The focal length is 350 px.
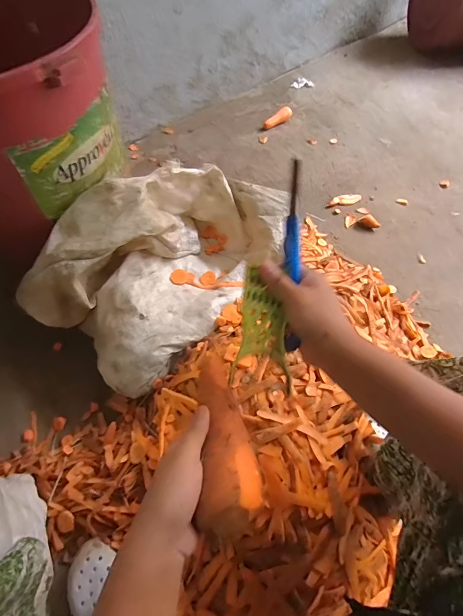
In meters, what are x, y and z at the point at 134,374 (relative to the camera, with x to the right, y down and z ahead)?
(-0.189, 0.129, 0.682)

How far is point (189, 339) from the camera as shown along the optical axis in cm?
70.9

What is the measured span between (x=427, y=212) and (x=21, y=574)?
128.7cm

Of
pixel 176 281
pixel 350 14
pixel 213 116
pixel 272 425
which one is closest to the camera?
pixel 272 425

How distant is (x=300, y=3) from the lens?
1415 mm

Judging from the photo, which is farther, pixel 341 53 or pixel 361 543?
pixel 341 53

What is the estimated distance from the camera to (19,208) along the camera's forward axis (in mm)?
681

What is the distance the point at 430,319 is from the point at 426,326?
0.03 metres

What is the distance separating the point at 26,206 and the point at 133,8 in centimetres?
76.4

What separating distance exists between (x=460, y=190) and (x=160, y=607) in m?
1.36

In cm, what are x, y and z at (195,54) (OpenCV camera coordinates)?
(-12.4, -88.2, 121.8)

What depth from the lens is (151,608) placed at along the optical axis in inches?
9.31

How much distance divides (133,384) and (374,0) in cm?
210.9

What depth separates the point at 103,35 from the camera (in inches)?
39.45

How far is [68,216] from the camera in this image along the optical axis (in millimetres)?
691

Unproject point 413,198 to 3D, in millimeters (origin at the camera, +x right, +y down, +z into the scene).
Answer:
(600, -362, 1157)

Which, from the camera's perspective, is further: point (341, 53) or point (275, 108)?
point (341, 53)

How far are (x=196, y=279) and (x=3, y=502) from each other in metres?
0.53

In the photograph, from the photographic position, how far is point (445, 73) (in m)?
1.69

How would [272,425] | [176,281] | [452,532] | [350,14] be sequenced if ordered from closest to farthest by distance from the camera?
[452,532], [272,425], [176,281], [350,14]

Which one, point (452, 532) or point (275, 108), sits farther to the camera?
point (275, 108)

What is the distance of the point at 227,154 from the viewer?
128.0cm

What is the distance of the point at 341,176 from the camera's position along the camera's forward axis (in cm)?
119.0
